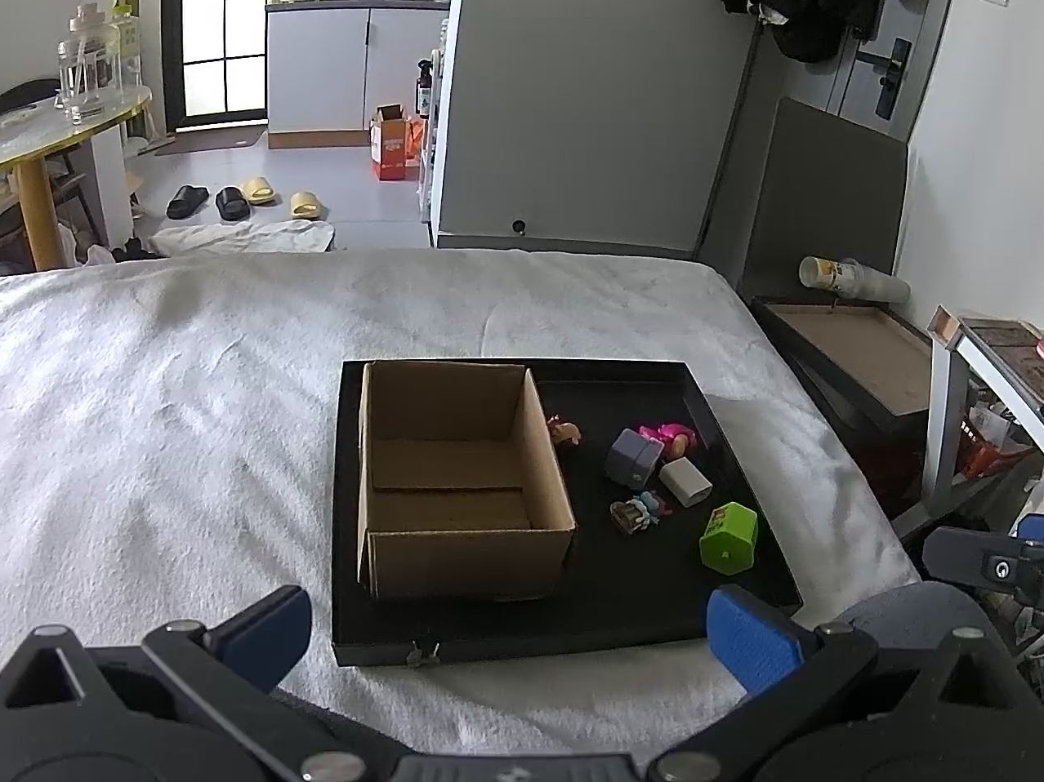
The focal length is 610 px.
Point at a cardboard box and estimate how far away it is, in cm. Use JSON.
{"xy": [459, 480], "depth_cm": 55.5}
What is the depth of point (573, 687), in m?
0.442
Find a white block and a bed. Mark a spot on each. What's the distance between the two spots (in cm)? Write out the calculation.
White block: at (685, 482), depth ≈ 59.3 cm
Bed: at (112, 406), depth ≈ 60.3 cm
Gap in the image plane ≈ 64.8 cm
Depth gap = 60.3 - 59.3 = 1.0 cm
Distance = √(gap in the image plane² + depth gap²) = √(64.8² + 1.0²) = 64.8 cm
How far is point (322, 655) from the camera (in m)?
0.430
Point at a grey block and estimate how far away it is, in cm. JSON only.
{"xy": [635, 457], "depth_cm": 57.5}
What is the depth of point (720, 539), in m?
0.521
